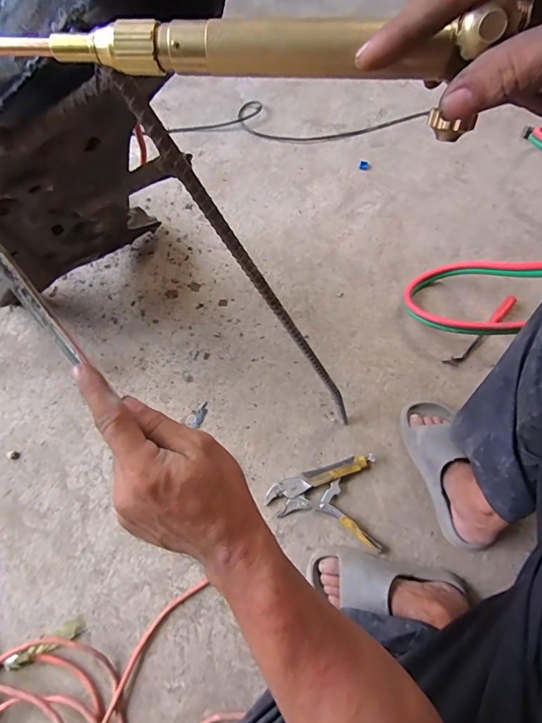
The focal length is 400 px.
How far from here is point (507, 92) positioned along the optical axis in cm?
18.3

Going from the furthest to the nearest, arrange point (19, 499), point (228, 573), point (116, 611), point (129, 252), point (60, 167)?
point (129, 252) → point (19, 499) → point (116, 611) → point (60, 167) → point (228, 573)

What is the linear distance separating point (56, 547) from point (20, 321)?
0.508 metres

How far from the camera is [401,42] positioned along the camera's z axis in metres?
0.188

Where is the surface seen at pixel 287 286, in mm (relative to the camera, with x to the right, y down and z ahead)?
(40, -176, 937)

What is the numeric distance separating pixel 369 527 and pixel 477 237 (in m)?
0.708

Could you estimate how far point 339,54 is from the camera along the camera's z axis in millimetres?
212

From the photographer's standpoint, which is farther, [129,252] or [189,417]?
[129,252]

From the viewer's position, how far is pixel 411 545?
0.731 m

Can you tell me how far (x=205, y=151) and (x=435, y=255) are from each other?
2.168ft

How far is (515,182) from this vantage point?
1.004m

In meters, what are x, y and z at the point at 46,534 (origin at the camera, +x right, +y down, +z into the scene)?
(-0.429, 0.329, 0.778)

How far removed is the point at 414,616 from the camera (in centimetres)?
59.8

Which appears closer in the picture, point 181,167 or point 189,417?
point 181,167

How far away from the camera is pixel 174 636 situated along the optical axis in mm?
705

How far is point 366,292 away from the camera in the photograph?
925 millimetres

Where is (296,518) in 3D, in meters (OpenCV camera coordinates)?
(0.048, 0.292, 0.758)

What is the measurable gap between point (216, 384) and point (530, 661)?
0.642 meters

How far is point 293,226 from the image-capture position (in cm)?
99.7

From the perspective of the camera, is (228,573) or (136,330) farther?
(136,330)

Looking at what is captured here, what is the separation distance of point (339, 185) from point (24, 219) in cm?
77.3

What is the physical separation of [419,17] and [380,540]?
29.49 inches

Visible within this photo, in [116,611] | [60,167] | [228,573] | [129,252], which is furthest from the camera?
[129,252]
